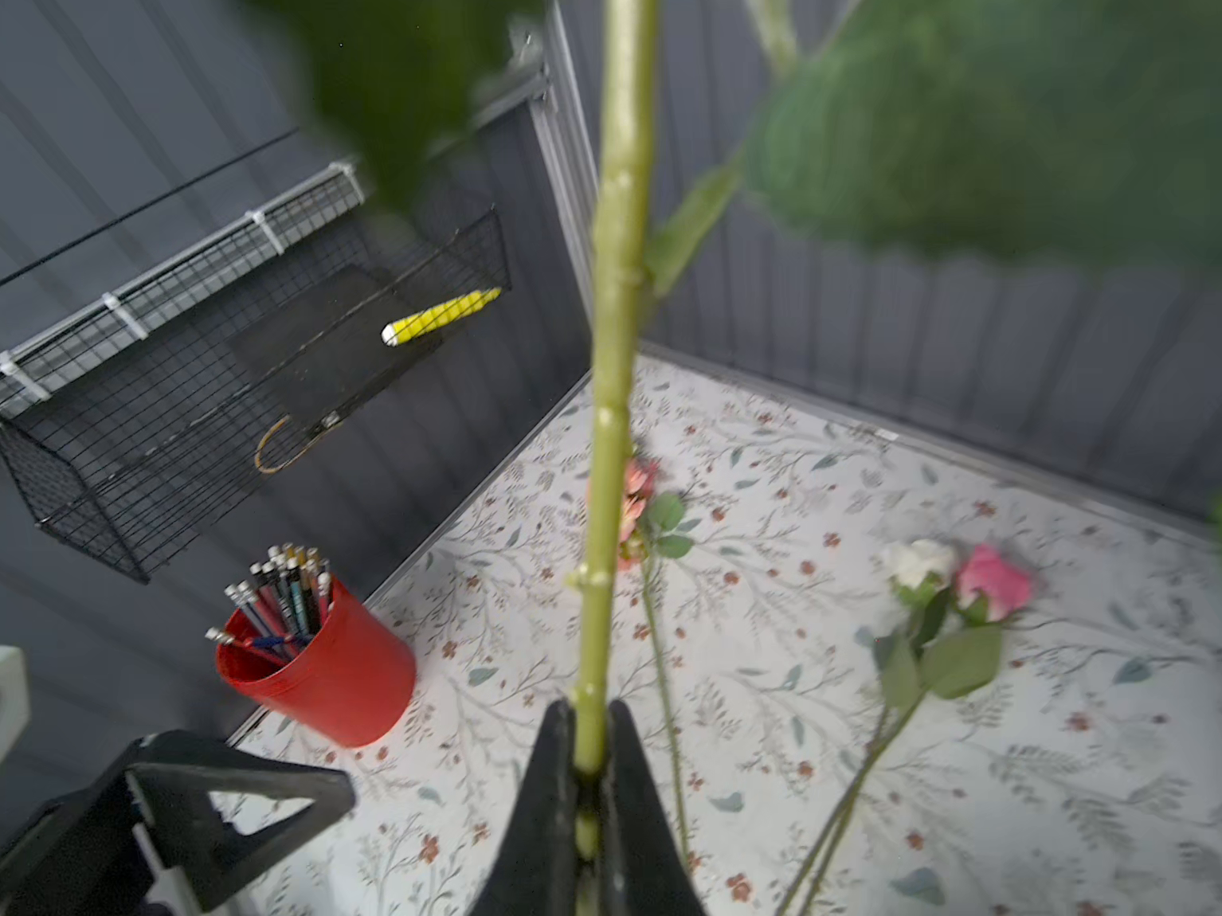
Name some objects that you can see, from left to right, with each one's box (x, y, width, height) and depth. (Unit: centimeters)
- red pencil cup: [216, 581, 200, 166]; 48.3 cm
- yellow marker: [382, 288, 120, 58]; 43.8 cm
- white rose: [883, 539, 76, 50]; 47.2 cm
- pink rose: [955, 544, 77, 78]; 43.9 cm

